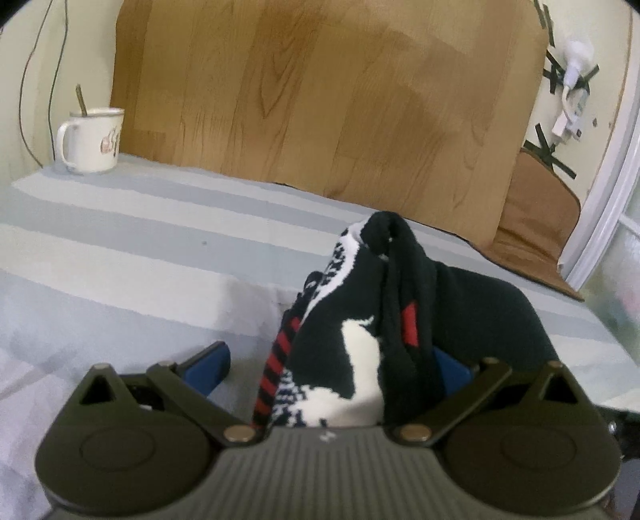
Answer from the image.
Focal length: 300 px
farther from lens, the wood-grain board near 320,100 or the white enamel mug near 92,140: the wood-grain board
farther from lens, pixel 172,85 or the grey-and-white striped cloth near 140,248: pixel 172,85
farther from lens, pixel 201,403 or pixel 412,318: pixel 412,318
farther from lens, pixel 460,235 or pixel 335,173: pixel 460,235
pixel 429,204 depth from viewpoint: 53 centimeters
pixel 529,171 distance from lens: 51 centimeters
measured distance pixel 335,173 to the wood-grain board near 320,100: 13 centimeters
